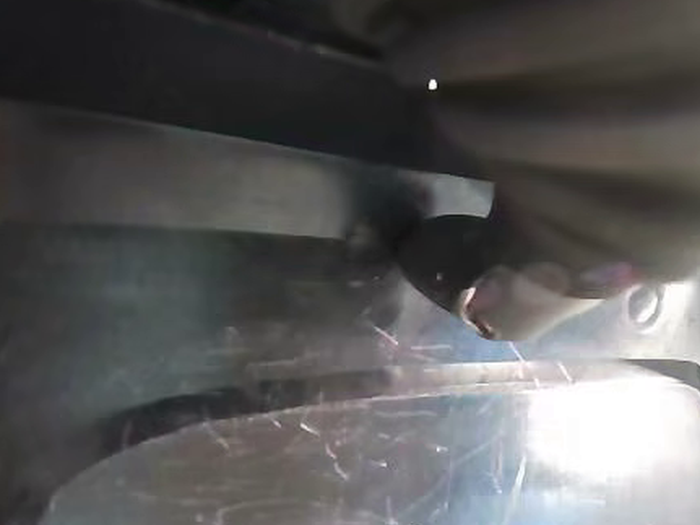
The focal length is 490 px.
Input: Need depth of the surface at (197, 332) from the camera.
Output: 71 mm
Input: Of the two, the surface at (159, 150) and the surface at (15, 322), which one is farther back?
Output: the surface at (159, 150)
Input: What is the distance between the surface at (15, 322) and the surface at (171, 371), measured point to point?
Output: 21 mm
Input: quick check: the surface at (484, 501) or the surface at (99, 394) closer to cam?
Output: the surface at (99, 394)
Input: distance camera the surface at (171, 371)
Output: 69 mm
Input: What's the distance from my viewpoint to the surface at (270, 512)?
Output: 74 mm
